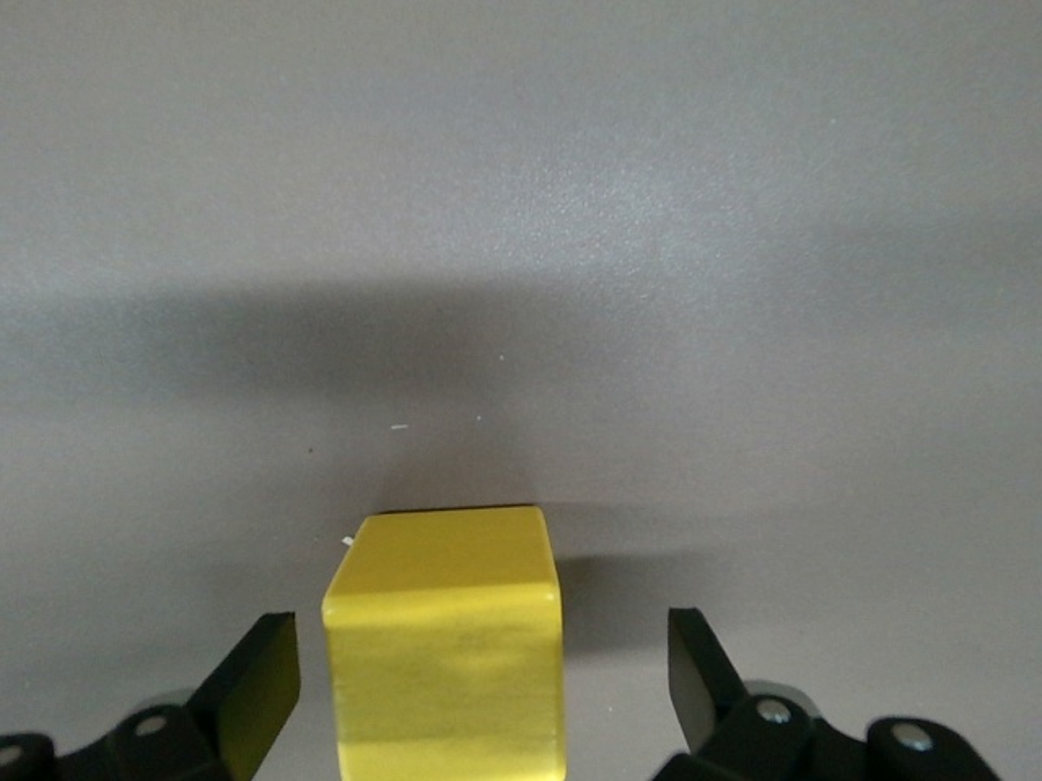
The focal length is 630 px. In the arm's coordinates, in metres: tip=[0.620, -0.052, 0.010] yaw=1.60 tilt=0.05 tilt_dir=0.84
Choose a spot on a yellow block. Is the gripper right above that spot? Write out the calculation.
Yellow block: at (443, 601)
Spot straight below the gripper: (483, 622)
Offset right in the picture ≈ -0.009 m
Offset up in the picture ≈ 0.016 m
Picture right, in the arm's axes = (cos(yaw), sin(yaw)) = (cos(1.60), sin(1.60)) = (-0.029, 1.000)
Picture up, in the arm's axes = (-sin(yaw), cos(yaw)) = (-1.000, -0.029)
Move = offset right * picture right + offset up * picture up = -0.009 * (-0.029, 1.000) + 0.016 * (-1.000, -0.029) = (-0.016, -0.009) m
Goal = tip + move = (0.620, -0.052) + (-0.016, -0.009) = (0.604, -0.061) m
Distance to move = sqrt((-0.016)^2 + (-0.009)^2) = 0.018 m
Lined up (within 0.02 m)? 0.018 < 0.02, so yes
